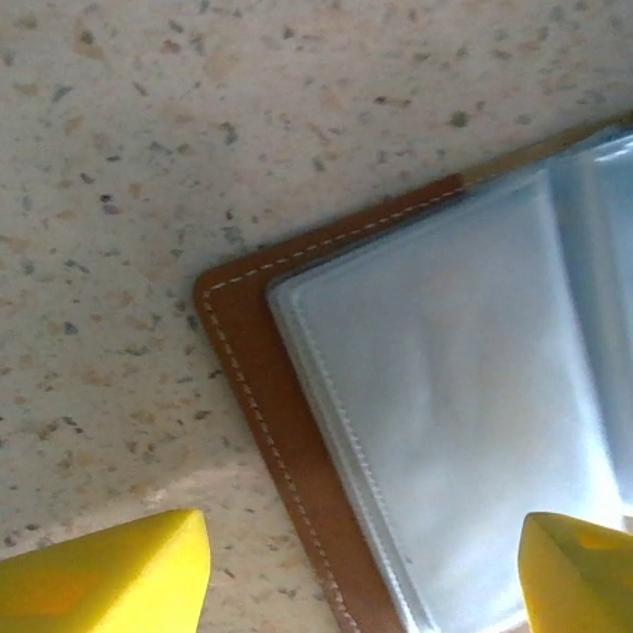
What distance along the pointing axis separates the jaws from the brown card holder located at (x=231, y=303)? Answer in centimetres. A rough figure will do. 3 centimetres
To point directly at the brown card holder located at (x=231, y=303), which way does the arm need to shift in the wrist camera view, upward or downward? up
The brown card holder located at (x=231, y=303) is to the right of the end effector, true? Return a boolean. false
